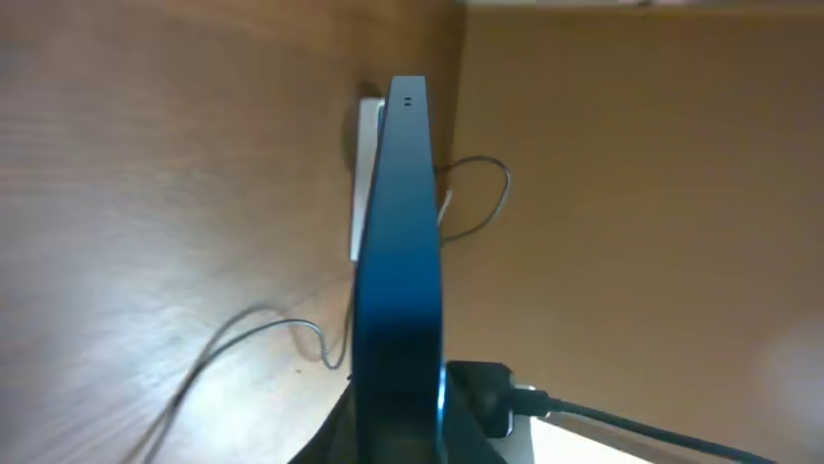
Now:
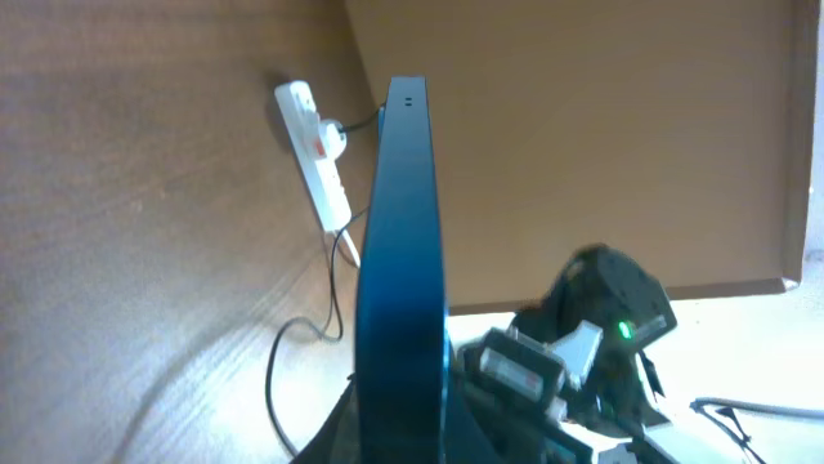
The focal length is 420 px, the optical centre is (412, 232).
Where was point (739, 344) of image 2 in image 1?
out of view
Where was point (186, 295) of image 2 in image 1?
[178, 287]
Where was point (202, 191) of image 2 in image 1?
[245, 180]
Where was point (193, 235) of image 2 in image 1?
[215, 224]
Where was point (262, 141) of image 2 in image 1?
[328, 147]
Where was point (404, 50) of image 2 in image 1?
[501, 107]
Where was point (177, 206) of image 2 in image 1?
[211, 189]
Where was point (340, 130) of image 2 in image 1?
hidden
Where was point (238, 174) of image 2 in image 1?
[290, 174]
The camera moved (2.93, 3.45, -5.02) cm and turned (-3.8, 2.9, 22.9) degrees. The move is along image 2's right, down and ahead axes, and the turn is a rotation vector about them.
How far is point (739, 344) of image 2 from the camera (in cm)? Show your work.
In image 1: out of view, so can't triangulate
Depth by eye ≈ 234.7 cm
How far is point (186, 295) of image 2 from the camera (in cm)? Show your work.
In image 1: (178, 287)
Lens distortion: small
Without the rotation = (178, 287) rotated by (3.8, -2.9, -22.9) degrees = (189, 353)
Disparity in y = 353 - 295 = 58 px
Pixels from centre = 353 - 232 = 121 px
Depth = (focal length * move down - pixels from centre * move ahead) / disparity = (420 * 3.45 - 121 * (-5.02)) / 58 = (1449 - (-607.42)) / 58 = 2056.42 / 58 = 35.5 cm
